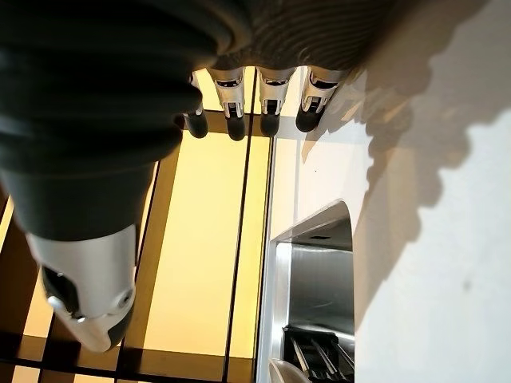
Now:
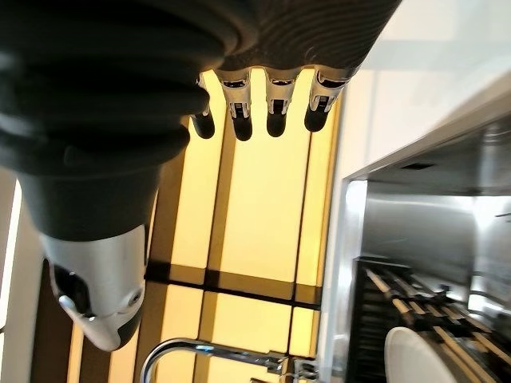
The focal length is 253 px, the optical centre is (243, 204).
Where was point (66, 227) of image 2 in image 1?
on the gripper
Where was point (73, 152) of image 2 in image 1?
on the gripper
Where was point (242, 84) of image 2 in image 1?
on the gripper
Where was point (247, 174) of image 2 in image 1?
[177, 234]
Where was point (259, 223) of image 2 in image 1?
[189, 288]
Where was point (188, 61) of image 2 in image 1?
on the gripper
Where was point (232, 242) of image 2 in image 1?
[157, 312]
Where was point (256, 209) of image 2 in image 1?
[186, 272]
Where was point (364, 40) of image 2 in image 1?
on the gripper
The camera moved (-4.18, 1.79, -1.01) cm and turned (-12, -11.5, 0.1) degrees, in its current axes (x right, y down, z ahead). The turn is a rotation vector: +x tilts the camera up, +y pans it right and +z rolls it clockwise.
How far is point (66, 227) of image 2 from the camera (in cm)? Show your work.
Match in image 1: it moves with the camera, so can't triangulate
Estimated depth ≈ 6.1 cm
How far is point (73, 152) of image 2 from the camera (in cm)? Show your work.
Match in image 1: it moves with the camera, so can't triangulate
Estimated depth ≈ 5.4 cm
